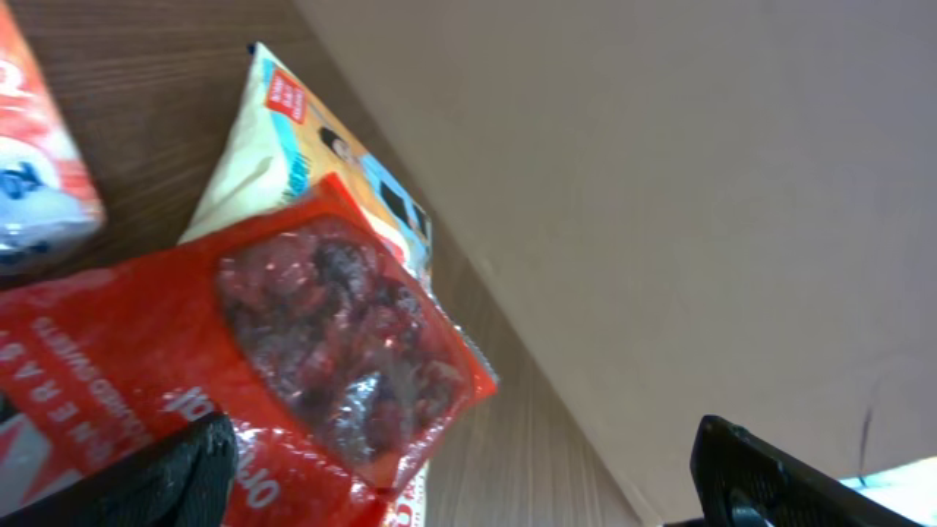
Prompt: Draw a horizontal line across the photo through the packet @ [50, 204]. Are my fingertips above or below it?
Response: Below

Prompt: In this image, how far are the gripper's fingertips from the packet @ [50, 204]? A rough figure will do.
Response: 4 in

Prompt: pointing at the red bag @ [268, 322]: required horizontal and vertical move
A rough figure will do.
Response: Left 2 in; up 0 in

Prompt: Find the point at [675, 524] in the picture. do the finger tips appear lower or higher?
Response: Higher

